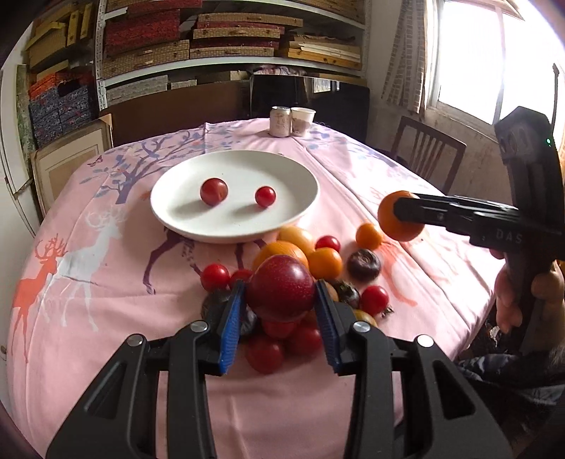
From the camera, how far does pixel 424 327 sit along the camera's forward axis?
0.557ft

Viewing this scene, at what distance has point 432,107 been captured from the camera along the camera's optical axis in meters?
1.085

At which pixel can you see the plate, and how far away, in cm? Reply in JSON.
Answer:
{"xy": [169, 208], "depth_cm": 29.2}

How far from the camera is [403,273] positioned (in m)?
0.233

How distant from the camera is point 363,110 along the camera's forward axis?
141.7cm

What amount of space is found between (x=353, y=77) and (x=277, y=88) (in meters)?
0.764

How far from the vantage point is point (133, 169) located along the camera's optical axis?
0.425 m

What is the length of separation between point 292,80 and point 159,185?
4.059 ft

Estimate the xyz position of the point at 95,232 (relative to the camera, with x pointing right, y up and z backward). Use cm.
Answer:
(-29.4, -0.1, -25.5)

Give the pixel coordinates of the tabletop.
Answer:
(88, 317)

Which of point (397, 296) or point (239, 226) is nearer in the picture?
point (397, 296)

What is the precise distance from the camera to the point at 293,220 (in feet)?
0.825

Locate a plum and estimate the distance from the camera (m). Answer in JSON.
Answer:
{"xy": [280, 288], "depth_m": 0.102}

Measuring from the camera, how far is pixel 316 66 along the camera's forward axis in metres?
1.204

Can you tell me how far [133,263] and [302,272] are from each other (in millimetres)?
229

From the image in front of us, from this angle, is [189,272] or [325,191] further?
[325,191]

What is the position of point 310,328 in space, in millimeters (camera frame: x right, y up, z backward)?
(24, -75, -157)

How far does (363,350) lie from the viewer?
2.57 inches

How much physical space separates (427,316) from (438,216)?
0.411ft

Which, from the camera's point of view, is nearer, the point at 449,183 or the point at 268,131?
the point at 268,131
